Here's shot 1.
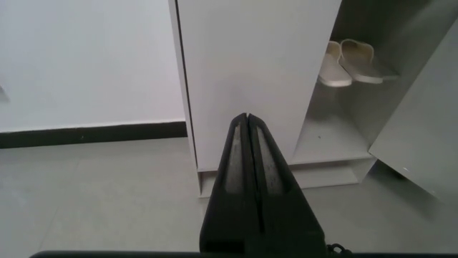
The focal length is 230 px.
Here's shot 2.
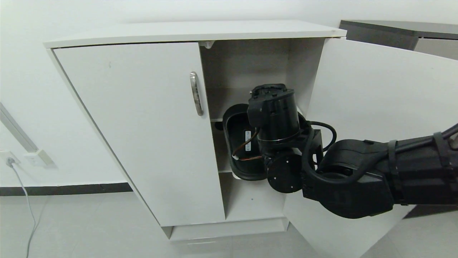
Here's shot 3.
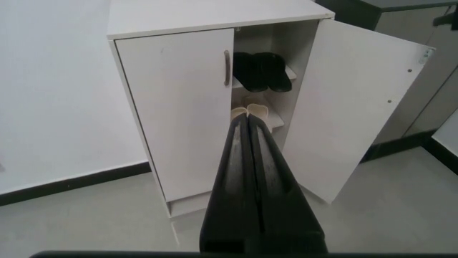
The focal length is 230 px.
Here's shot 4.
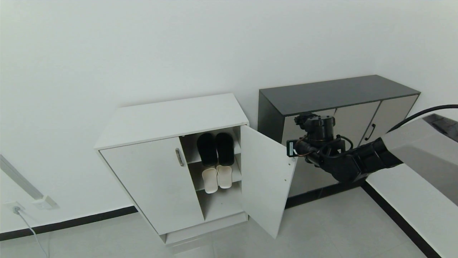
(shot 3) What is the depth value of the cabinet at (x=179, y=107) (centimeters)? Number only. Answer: 54.8
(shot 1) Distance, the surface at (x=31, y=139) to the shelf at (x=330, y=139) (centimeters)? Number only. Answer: 91.0
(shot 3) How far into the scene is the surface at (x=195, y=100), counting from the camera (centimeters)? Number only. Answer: 55.0
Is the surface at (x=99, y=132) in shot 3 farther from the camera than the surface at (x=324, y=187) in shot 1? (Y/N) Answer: Y
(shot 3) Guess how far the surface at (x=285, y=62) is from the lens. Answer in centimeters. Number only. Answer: 73.9
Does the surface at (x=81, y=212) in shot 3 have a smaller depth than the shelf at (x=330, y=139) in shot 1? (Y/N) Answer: N
